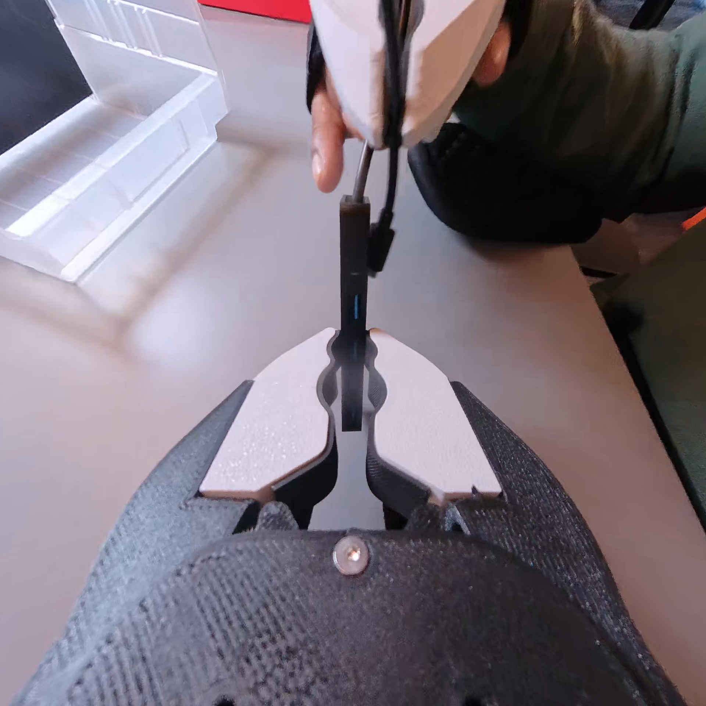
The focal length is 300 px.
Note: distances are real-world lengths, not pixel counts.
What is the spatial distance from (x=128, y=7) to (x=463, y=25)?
11.45 inches

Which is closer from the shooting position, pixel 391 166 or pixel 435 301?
pixel 391 166

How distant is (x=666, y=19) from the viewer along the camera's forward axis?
217.3 centimetres

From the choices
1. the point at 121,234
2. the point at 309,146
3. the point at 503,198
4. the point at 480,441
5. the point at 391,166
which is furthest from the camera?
the point at 309,146

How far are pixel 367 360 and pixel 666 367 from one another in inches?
8.23

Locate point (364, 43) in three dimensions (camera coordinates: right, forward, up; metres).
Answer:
(0.003, 0.087, 0.091)

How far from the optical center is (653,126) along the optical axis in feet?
0.774

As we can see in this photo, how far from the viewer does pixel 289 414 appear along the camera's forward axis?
83 mm

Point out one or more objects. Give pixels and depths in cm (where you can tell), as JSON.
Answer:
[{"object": "clear plastic bin", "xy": [95, 153]}, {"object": "slim black USB hub", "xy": [353, 267], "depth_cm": 11.1}, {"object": "grey table", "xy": [153, 382], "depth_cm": 18.2}]

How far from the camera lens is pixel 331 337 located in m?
0.117

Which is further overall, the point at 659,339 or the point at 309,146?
the point at 309,146

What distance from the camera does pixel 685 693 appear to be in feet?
0.457

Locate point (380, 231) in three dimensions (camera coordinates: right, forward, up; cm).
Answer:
(1.1, 12.1, 4.9)

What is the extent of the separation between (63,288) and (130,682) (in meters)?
0.253

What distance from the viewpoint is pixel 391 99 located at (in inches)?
3.57

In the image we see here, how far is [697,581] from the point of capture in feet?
0.523

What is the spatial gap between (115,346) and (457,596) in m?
0.225

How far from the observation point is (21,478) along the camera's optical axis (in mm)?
154
